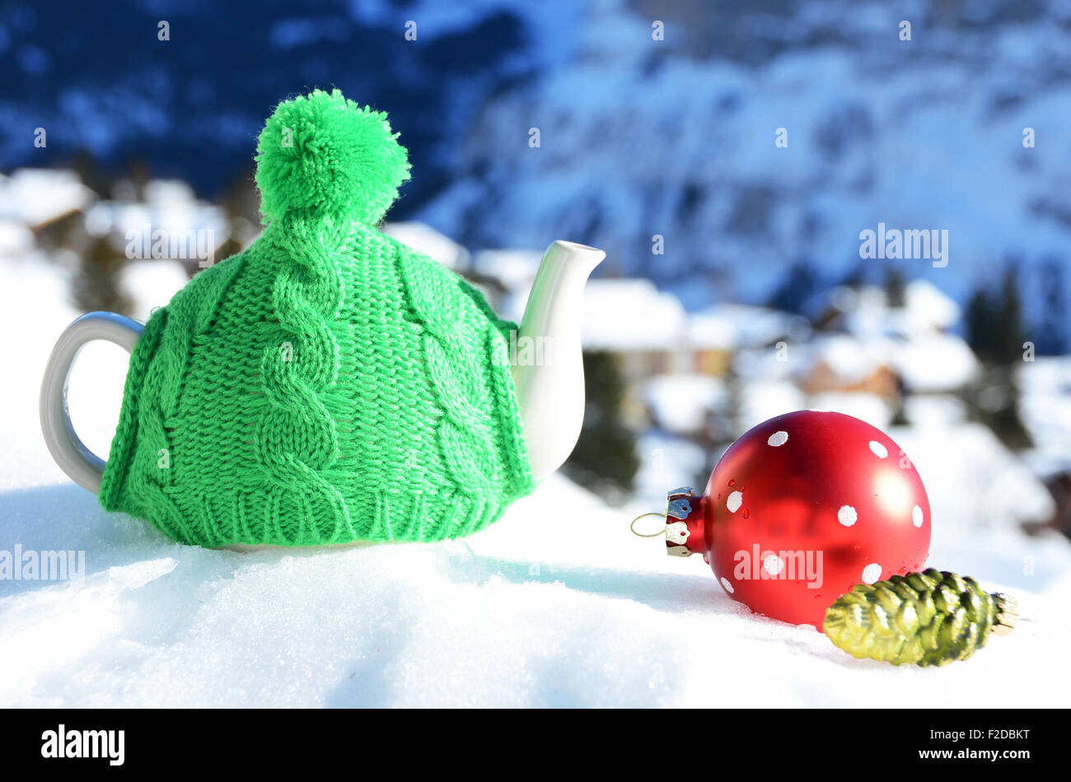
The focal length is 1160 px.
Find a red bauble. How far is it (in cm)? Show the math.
Position in the image: (803, 514)
Edges: (666, 539), (925, 492)
Apparent span = sqrt((925 - 666)^2 + (539 - 492)^2) = 263 px
True span ≈ 9.2 cm
Distance from the camera = focal length * true span / apparent span = 1160 * 9.2 / 263 = 40.6 cm
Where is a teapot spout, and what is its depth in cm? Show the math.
Position in the image: (554, 356)
Edges: (541, 478), (564, 243)
Apparent span = sqrt((564 - 541)^2 + (478 - 243)^2) = 236 px
True span ≈ 9.4 cm
Distance from the camera = focal length * true span / apparent span = 1160 * 9.4 / 236 = 46.2 cm
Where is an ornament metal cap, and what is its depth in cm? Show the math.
Position in the image: (684, 522)
Edges: (682, 486), (685, 556)
Apparent span = sqrt((685 - 682)^2 + (556 - 486)^2) = 70 px
True span ≈ 2.6 cm
Distance from the camera = focal length * true span / apparent span = 1160 * 2.6 / 70 = 43.1 cm
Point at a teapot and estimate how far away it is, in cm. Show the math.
Position in the image: (331, 368)
Edges: (44, 428), (579, 317)
Apparent span = sqrt((579 - 44)^2 + (428 - 317)^2) = 546 px
True span ≈ 20.4 cm
Distance from the camera = focal length * true span / apparent span = 1160 * 20.4 / 546 = 43.3 cm
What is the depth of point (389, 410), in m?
0.420
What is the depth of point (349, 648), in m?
0.369
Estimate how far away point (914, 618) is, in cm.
37.1
